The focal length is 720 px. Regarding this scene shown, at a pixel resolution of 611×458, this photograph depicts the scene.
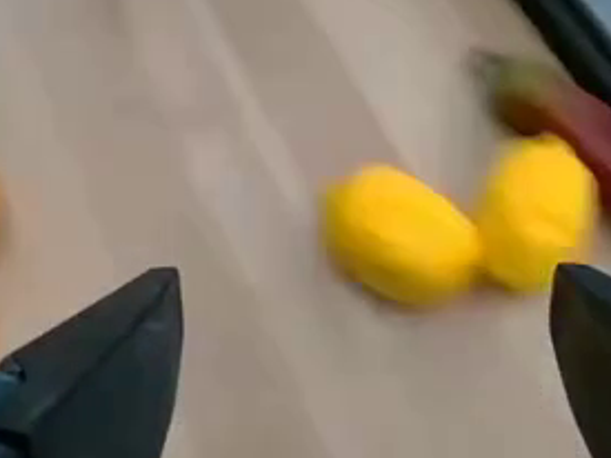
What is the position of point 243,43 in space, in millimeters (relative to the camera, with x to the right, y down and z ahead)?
(-32, -95, 363)

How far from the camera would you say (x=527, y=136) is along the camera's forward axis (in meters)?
0.352

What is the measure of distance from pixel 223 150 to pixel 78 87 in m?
0.079

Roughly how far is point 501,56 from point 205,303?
0.185m

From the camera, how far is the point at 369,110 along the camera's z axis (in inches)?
13.95

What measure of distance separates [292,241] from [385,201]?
0.181 feet

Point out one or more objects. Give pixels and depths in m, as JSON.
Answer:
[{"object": "red pepper", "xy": [607, 163], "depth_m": 0.317}]

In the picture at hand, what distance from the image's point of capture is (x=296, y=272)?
32.5cm

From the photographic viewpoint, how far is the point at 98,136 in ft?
1.121

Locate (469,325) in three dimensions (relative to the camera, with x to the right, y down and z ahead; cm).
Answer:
(7.2, 4.2, 32.2)

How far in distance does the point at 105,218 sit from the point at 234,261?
6.3 cm

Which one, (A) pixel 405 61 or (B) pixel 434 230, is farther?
(A) pixel 405 61

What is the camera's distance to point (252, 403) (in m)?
0.306

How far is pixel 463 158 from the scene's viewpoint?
34.8 centimetres

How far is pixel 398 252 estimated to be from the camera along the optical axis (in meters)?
0.291

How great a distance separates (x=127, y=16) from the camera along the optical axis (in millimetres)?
364

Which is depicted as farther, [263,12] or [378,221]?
[263,12]

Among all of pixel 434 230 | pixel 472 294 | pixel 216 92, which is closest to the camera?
pixel 434 230
